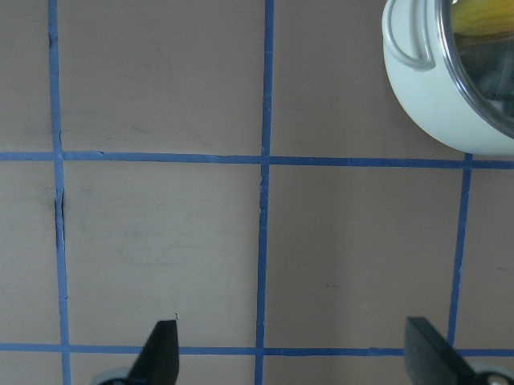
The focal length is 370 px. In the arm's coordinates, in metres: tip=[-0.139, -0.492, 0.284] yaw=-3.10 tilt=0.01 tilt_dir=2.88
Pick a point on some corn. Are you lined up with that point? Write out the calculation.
Corn: at (475, 18)
Going straight down, the gripper lands at: (267, 216)
Gap right in the image ≈ 0.194 m
Gap up in the image ≈ 0.200 m
Image right, in the arm's axes = (cos(yaw), sin(yaw)) = (cos(-3.10), sin(-3.10)) = (-0.999, -0.042)
Image up, in the arm's axes = (-sin(yaw), cos(yaw)) = (0.042, -0.999)
Move = gap right * image right + gap up * image up = 0.194 * (-0.999, -0.042) + 0.200 * (0.042, -0.999) = (-0.185, -0.208) m
Goal = tip + move = (-0.139, -0.492) + (-0.185, -0.208) = (-0.324, -0.700) m
Length of the move = sqrt((-0.185)^2 + (-0.208)^2) = 0.278 m
Lined up (within 0.02 m)? 0.278 >= 0.02, so no
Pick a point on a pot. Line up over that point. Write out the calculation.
Pot: at (448, 48)
Going straight down, the gripper lands at: (267, 216)
Gap right in the image ≈ 0.140 m
Gap up in the image ≈ 0.156 m
Image right, in the arm's axes = (cos(yaw), sin(yaw)) = (cos(-3.10), sin(-3.10)) = (-0.999, -0.042)
Image up, in the arm's axes = (-sin(yaw), cos(yaw)) = (0.042, -0.999)
Move = gap right * image right + gap up * image up = 0.140 * (-0.999, -0.042) + 0.156 * (0.042, -0.999) = (-0.133, -0.162) m
Goal = tip + move = (-0.139, -0.492) + (-0.133, -0.162) = (-0.272, -0.654) m
Length of the move = sqrt((-0.133)^2 + (-0.162)^2) = 0.210 m
Lined up to begin with (within 0.02 m)? 0.210 >= 0.02, so no
